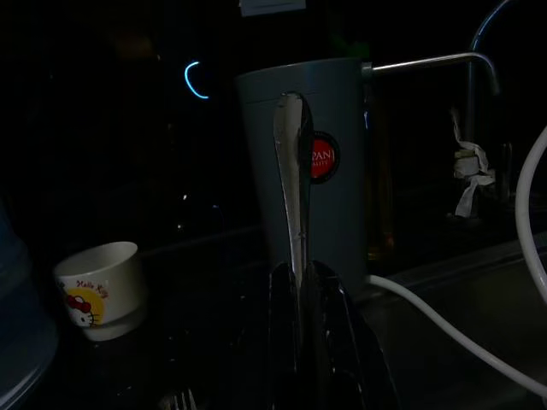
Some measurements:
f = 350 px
viewer distance to the Hello Kitty cup at pixel (97, 286): 348 mm
the point at (333, 66) distance from lens: 306 mm
the point at (326, 342) z distance from camera: 70 mm
the metal spoon at pixel (292, 172)-to-point at (486, 267) depth gap: 323 mm
the Hello Kitty cup at pixel (97, 286) ↔ the metal spoon at pixel (292, 172) distance: 316 mm
closer: the point at (251, 140) or the point at (466, 184): The point at (251, 140)
sensor-to-point at (21, 273) distance: 311 mm
